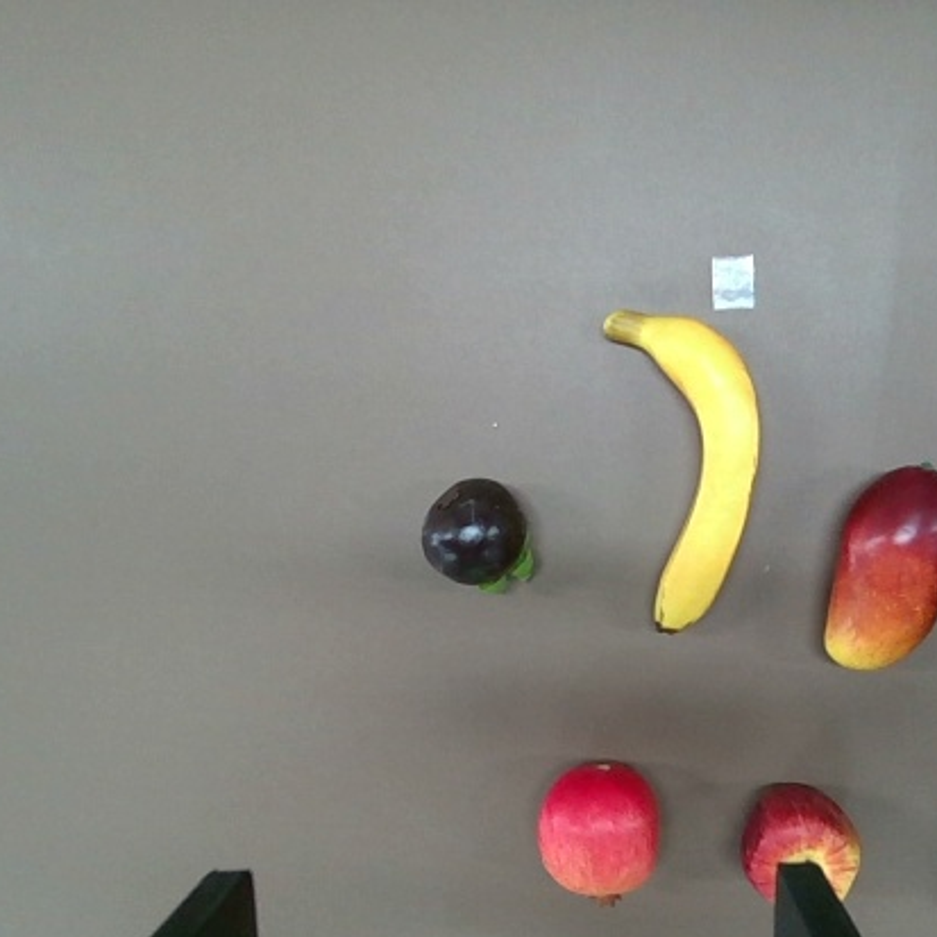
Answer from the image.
(1) If pixels are streamed from the bottom row upward, does the apple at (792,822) arrive before the long yellow banana?
Solution: yes
(2) If the long yellow banana were pushed to the left in the image, would it end up nearer the photo's centre?
Solution: yes
(3) Treating the image as a 2D array with row 0 at the bottom, is the apple in a lower-numbered row than the long yellow banana?
Solution: yes
(4) If a vertical line through the gripper splits the frame and I delete the piece holding the long yellow banana, is it the right or left piece that gets deleted?
Solution: right
(5) Swiping the apple toward the gripper: right or left, from the camera's view?
Solution: left
(6) Of the left or right border of the picture, which does the apple sit away from?
Solution: left
